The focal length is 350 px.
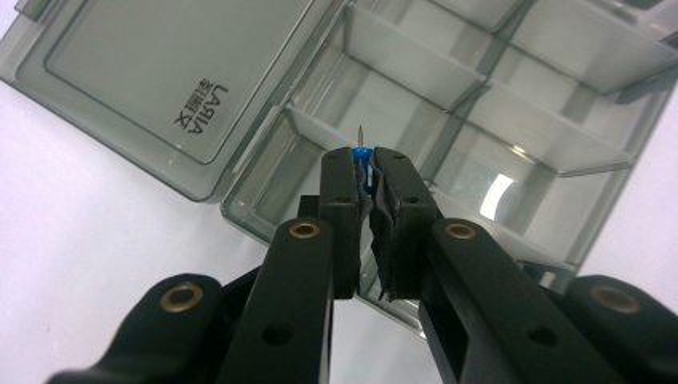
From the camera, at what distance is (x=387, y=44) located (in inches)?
5.82

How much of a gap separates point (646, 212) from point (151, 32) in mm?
266

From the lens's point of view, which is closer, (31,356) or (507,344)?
(507,344)

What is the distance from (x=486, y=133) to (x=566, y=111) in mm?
44

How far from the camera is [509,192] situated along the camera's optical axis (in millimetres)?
172

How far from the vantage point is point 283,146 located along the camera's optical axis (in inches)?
6.75

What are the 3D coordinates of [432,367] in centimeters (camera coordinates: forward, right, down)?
(16.6, 4.6, 8.5)

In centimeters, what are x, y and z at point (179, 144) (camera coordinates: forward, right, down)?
(15.5, -7.1, -2.1)

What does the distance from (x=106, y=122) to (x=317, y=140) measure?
10.2 centimetres

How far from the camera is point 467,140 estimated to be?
0.570ft

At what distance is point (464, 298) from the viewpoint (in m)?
0.06

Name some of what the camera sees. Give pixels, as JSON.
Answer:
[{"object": "blue pushpin", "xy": [362, 160]}]

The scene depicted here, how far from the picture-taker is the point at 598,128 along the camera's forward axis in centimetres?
17.6

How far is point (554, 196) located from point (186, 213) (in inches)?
7.22

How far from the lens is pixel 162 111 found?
0.16 metres

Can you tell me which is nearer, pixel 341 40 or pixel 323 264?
pixel 323 264

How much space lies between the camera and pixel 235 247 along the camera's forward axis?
170mm
